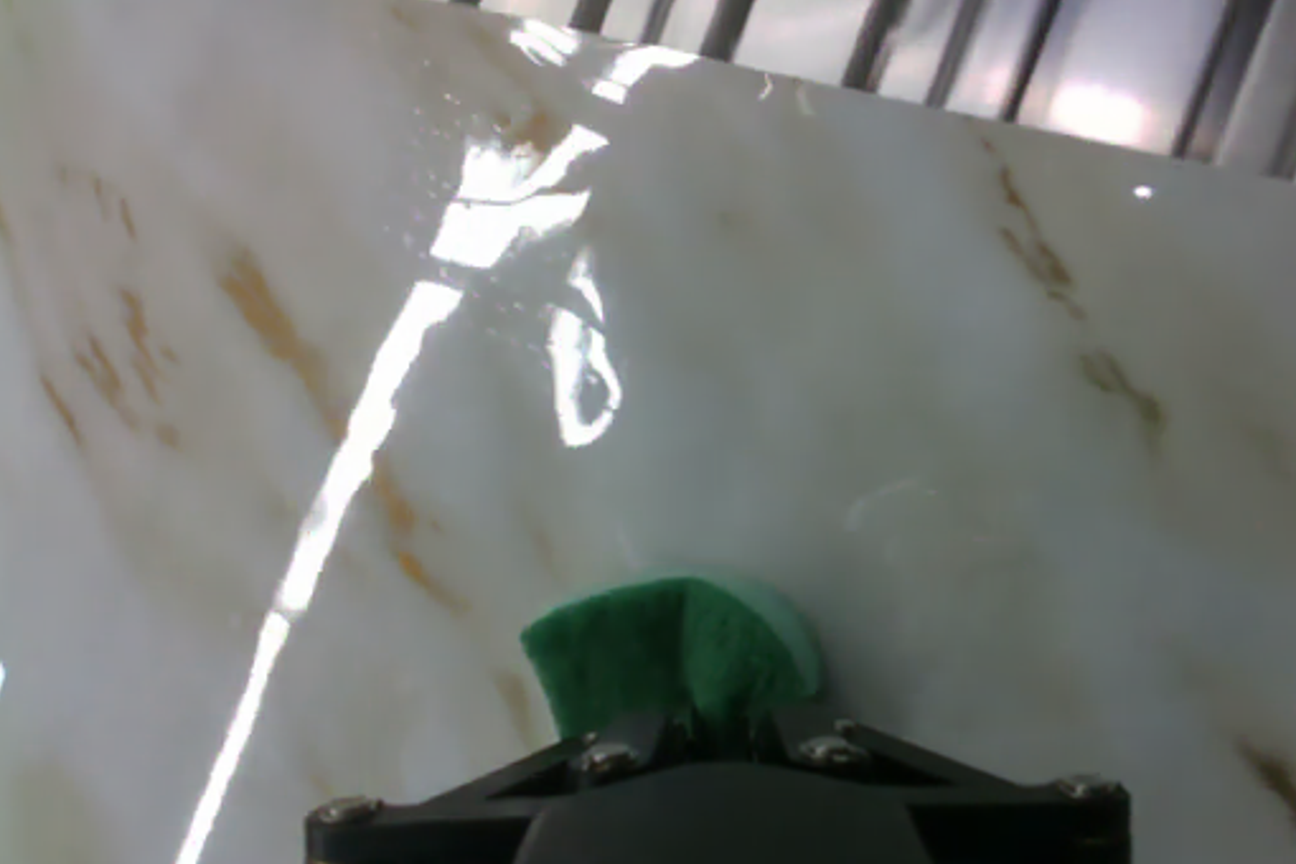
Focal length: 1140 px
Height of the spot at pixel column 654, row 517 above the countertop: 0 cm
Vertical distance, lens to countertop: 26 cm
